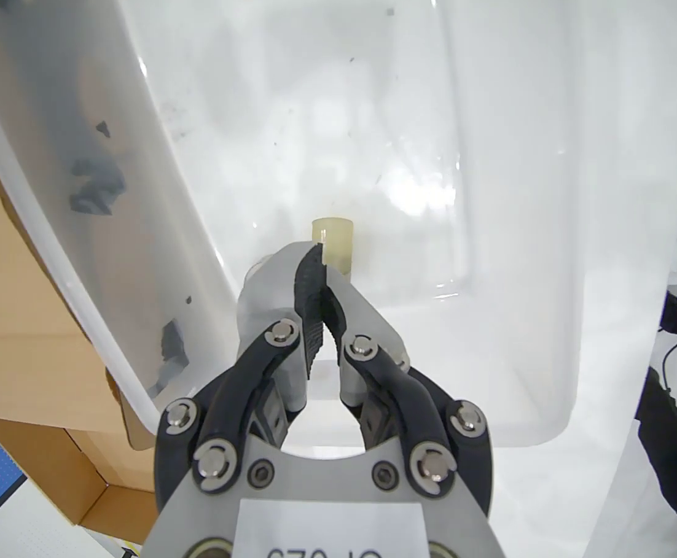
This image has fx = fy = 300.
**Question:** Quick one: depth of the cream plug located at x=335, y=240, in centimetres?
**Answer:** The camera is separated from the cream plug located at x=335, y=240 by 17.4 cm.

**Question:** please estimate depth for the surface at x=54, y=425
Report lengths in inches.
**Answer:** The distance from the camera to the surface at x=54, y=425 is 9.5 in.

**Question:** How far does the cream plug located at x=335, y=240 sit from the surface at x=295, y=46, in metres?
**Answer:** From the surface at x=295, y=46 to the cream plug located at x=335, y=240 it is 0.109 m.

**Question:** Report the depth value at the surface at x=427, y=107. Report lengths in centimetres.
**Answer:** From where the picture was taken, the surface at x=427, y=107 is about 15.5 cm away.

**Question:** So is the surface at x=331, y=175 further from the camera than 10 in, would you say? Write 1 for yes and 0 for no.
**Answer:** 0

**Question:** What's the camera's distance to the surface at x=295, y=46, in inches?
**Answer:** The depth of the surface at x=295, y=46 is 5.9 in.

